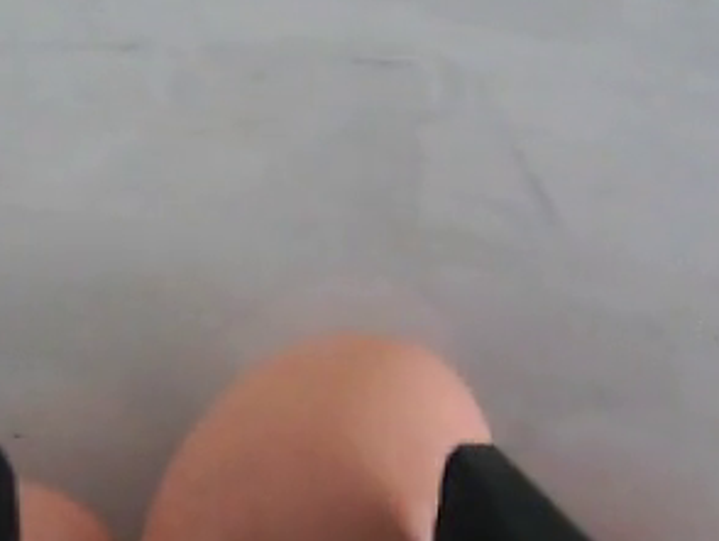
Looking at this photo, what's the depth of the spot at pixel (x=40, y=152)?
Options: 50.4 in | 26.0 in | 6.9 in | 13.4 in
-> 6.9 in
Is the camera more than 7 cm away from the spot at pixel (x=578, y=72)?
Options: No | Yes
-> Yes
